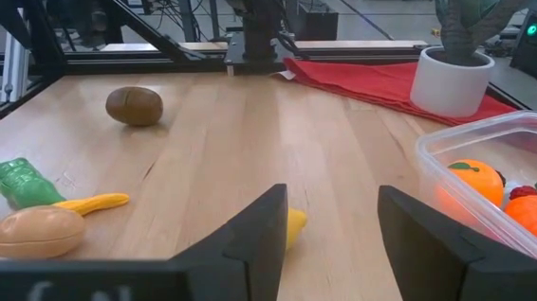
Operator: If the tupperware at <526, 142> tows the tan potato at <43, 230> behind it, which way is the pair heading in the image, left or right?
Robot: Right
Operator: In a frame centered on the tan potato at <43, 230> with image x pointing right, is the x coordinate of the tupperware at <526, 142> positive or negative?
Robot: Positive
